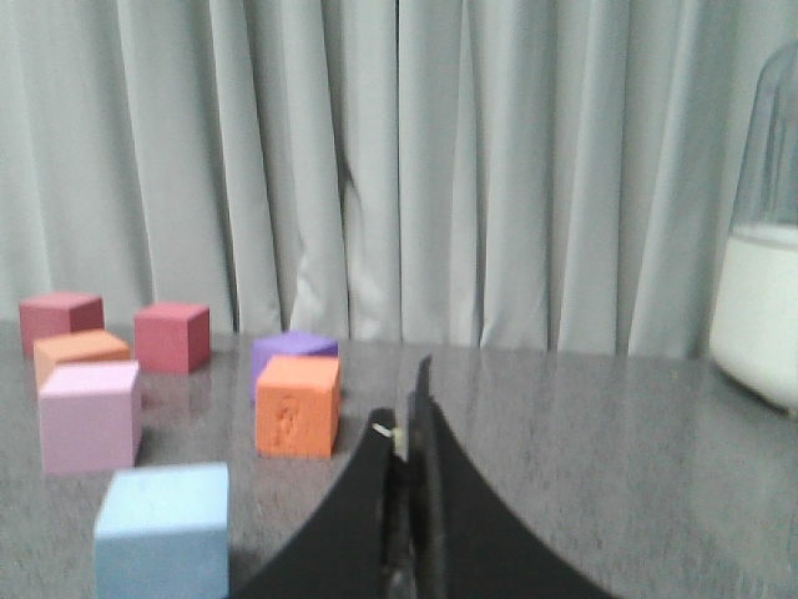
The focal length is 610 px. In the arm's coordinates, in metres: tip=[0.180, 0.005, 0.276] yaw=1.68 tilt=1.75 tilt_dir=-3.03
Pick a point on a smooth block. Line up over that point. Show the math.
Smooth block: at (162, 518)
Going straight down, the gripper lands: below the image
Error right in the image ~ -0.117 m
Error up in the image ~ 0.163 m
Image right, in the arm's axes = (cos(yaw), sin(yaw)) = (cos(1.68), sin(1.68)) = (-0.109, 0.994)
Image up, in the arm's axes = (-sin(yaw), cos(yaw)) = (-0.994, -0.109)
Move = error right * image right + error up * image up = -0.117 * (-0.109, 0.994) + 0.163 * (-0.994, -0.109) = (-0.149, -0.134) m
New position = tip + move = (0.180, 0.005) + (-0.149, -0.134) = (0.031, -0.129) m
Length of the move = sqrt((-0.149)**2 + (-0.134)**2) = 0.200 m
Lined up to begin with (within 0.02 m)? 0.200 >= 0.02, so no
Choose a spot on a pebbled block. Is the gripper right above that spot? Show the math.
Pebbled block: at (297, 404)
Going straight down, the gripper lands: below the image
Error right in the image ~ -0.083 m
Error up in the image ~ 0.342 m
Image right, in the arm's axes = (cos(yaw), sin(yaw)) = (cos(1.68), sin(1.68)) = (-0.109, 0.994)
Image up, in the arm's axes = (-sin(yaw), cos(yaw)) = (-0.994, -0.109)
Move = error right * image right + error up * image up = -0.083 * (-0.109, 0.994) + 0.342 * (-0.994, -0.109) = (-0.331, -0.120) m
New position = tip + move = (0.180, 0.005) + (-0.331, -0.120) = (-0.151, -0.115) m
Length of the move = sqrt((-0.331)**2 + (-0.120)**2) = 0.352 m
Lined up (within 0.02 m)? 0.352 >= 0.02, so no
